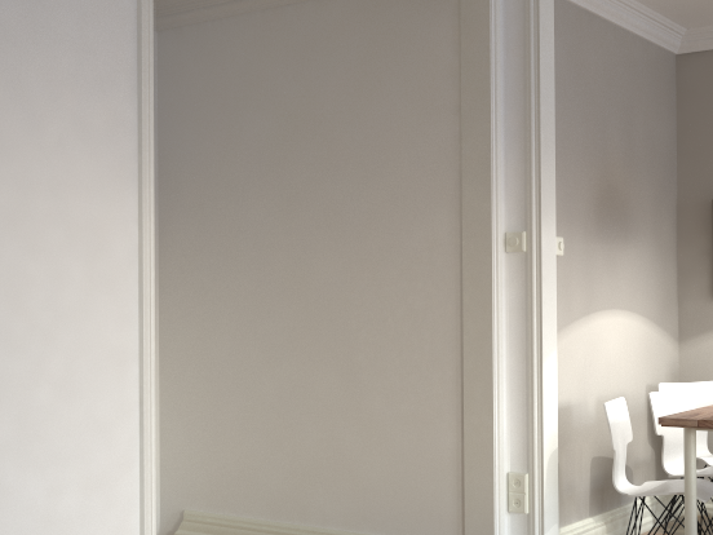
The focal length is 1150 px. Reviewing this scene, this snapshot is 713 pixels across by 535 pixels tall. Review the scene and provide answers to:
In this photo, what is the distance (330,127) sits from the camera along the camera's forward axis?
5385 mm

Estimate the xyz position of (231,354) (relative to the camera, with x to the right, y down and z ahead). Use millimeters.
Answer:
(-624, 436, 5703)

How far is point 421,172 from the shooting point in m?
5.09

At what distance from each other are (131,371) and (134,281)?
9.8 inches

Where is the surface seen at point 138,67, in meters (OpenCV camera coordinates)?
(-0.61, -0.56, 3.19)

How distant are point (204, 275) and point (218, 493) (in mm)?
1099

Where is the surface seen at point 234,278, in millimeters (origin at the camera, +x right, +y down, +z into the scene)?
(-610, 55, 5705)

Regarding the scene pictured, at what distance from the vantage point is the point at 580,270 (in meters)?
5.60

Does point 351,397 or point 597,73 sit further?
point 597,73

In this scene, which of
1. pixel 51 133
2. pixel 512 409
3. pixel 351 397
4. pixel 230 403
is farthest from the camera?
pixel 230 403

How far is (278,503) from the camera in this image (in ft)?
18.1

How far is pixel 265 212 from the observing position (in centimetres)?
560

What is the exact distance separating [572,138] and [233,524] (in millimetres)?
2514

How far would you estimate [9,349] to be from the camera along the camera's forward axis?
9.21ft

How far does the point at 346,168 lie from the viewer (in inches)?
210

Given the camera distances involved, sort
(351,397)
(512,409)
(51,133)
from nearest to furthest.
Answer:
1. (51,133)
2. (512,409)
3. (351,397)

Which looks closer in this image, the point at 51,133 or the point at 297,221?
the point at 51,133

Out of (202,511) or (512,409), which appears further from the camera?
(202,511)

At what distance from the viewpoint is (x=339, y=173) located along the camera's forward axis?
5.35 m

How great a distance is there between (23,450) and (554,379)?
8.96 ft

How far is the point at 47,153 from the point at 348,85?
258 centimetres

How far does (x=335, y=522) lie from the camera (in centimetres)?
532

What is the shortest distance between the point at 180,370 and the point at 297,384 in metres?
0.77
